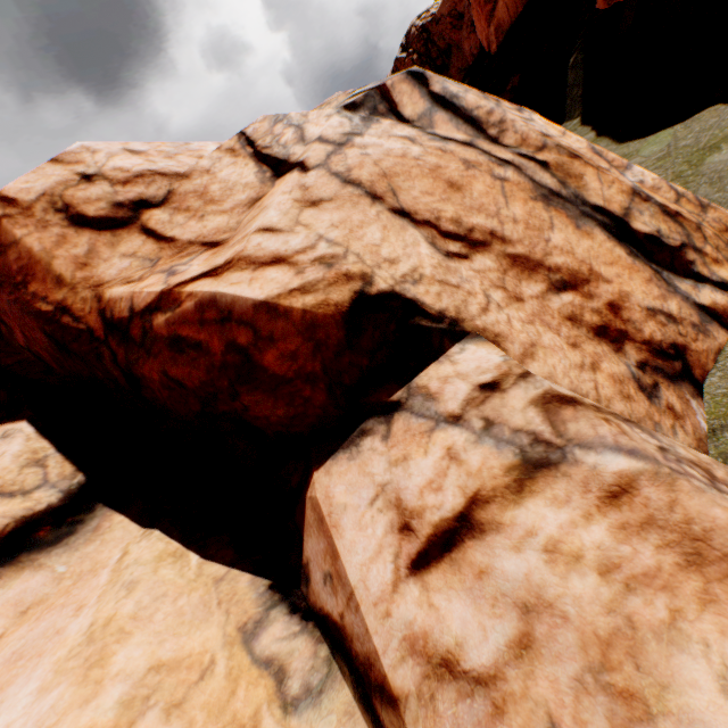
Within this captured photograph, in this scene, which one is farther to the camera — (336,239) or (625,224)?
(625,224)

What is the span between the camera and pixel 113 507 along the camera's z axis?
460cm

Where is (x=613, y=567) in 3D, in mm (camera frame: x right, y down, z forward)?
(1613, 1312, 2352)

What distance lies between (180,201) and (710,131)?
14.7 meters

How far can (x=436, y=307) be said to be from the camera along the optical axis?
4332 mm

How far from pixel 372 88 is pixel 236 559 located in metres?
8.21

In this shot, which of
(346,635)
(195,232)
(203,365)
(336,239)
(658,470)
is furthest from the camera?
(195,232)

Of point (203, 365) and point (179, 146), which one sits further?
point (179, 146)

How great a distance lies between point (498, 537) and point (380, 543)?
0.95m

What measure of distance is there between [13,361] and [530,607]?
25.1 feet

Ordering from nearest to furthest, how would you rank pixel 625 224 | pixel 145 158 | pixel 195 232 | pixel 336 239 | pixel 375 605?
1. pixel 375 605
2. pixel 336 239
3. pixel 195 232
4. pixel 145 158
5. pixel 625 224

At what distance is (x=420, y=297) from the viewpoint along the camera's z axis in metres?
4.34

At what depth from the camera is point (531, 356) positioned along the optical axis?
452cm

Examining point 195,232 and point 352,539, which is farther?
point 195,232

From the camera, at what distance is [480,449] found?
318cm

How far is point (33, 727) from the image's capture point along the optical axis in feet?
7.96

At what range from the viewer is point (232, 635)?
319 centimetres

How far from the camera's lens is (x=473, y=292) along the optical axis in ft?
15.6

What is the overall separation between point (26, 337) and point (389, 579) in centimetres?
612

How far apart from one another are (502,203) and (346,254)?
3205mm

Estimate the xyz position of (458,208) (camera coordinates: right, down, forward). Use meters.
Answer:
(1.46, -2.38, 5.59)

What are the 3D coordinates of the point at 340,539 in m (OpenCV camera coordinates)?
(-0.21, 1.56, 3.23)

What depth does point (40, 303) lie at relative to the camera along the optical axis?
16.2 feet
